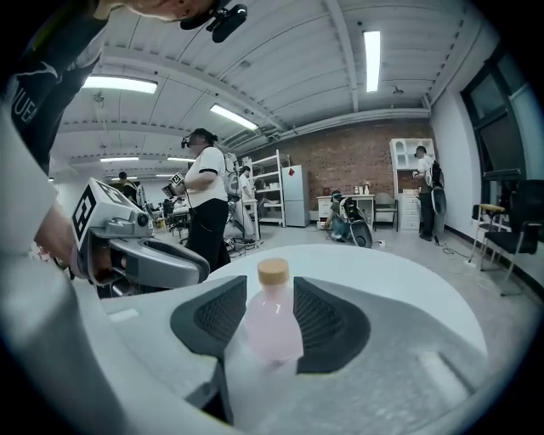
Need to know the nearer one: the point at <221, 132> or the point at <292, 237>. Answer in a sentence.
Measured from the camera, the closer of the point at <221, 132> and the point at <292, 237> is the point at <292, 237>.
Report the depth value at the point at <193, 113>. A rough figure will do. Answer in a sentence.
The camera is separated from the point at <193, 113> by 214 cm.
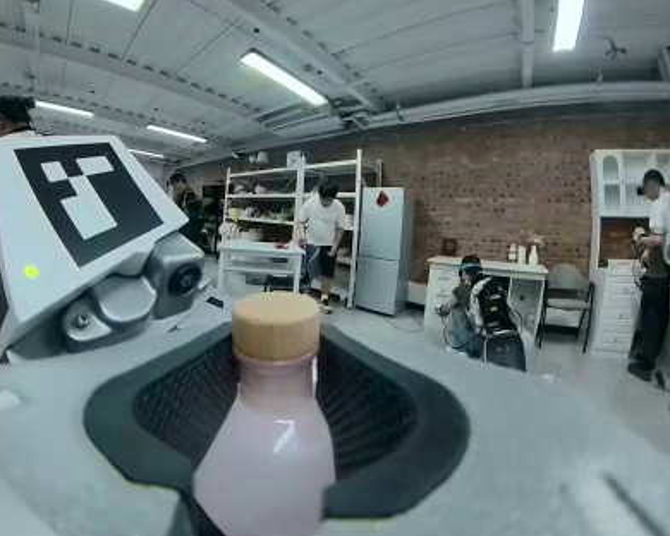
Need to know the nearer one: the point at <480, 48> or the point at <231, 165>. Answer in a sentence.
Measured from the camera, the closer of the point at <480, 48> and the point at <231, 165> is the point at <480, 48>.
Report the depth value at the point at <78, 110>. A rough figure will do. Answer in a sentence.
The camera is separated from the point at <78, 110> by 231 cm.
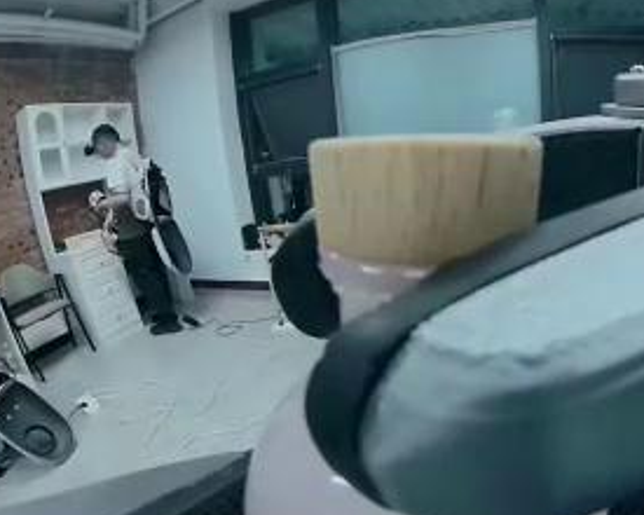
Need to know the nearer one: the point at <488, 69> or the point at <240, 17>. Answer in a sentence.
Measured from the camera, the closer of the point at <488, 69> and the point at <240, 17> is the point at <488, 69>.
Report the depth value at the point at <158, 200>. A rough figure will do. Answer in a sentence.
The camera is separated from the point at <158, 200> by 269 cm.
